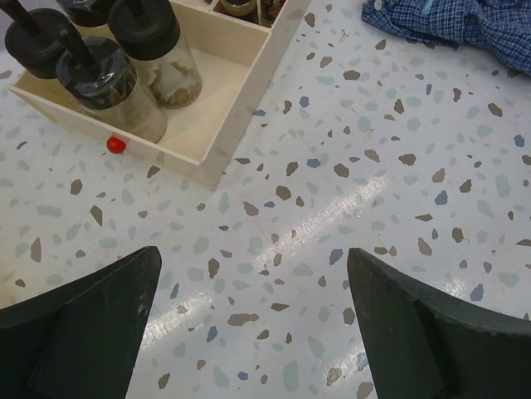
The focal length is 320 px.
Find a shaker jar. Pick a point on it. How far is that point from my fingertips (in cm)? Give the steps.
Where the fingertips would meet: pixel (252, 255), depth ≈ 14.8 cm
Shaker jar: pixel (96, 72), depth ≈ 28.0 cm
Ahead = object depth - fingertip depth = 28.0 - 14.8 = 13.2 cm
Right of the fingertips ≈ -14.4 cm
Down from the fingertips ≈ -13.7 cm
Total distance = √(ahead² + right² + down²) = √(13.2² + (-14.4)² + (-13.7)²) = 23.9 cm
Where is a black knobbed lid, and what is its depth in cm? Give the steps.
Position in the image: (144, 27)
Opposite edges: (110, 30), (180, 30)
Apparent span = 180 - 110 = 70 px
Real span ≈ 6.3 cm
Depth = focal length × real span / apparent span = 320 × 6.3 / 70 = 28.8 cm
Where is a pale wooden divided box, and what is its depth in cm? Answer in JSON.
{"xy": [238, 53], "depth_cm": 39.0}
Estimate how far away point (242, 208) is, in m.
0.359
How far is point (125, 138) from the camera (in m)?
0.317
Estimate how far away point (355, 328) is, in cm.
31.9
